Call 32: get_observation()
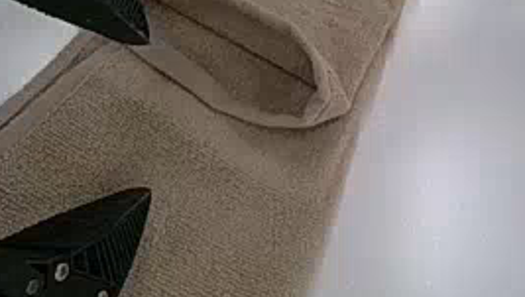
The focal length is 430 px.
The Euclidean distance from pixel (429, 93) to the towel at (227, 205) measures 20.6 cm.
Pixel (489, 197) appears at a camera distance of 30.4 cm.
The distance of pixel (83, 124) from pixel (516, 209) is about 29.8 cm.
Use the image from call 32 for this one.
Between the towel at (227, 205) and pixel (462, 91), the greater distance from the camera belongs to pixel (462, 91).
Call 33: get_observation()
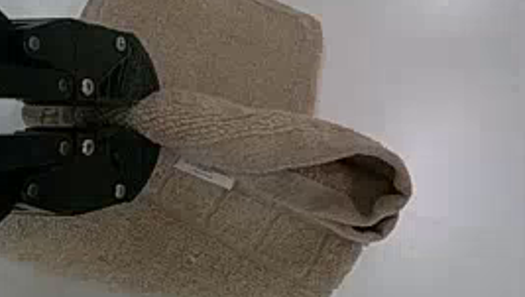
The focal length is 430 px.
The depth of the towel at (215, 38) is 33.0 cm.
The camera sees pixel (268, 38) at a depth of 35.0 cm.
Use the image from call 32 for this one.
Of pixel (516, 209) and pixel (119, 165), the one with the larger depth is pixel (516, 209).
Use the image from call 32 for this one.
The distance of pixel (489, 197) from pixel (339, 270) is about 14.5 cm.
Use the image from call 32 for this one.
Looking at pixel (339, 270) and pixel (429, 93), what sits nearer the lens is pixel (339, 270).
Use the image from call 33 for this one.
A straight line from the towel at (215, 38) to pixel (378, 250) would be 21.1 cm long.
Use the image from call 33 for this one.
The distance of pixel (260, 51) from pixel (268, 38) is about 1.6 cm.
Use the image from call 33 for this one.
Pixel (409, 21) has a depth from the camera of 46.0 cm.
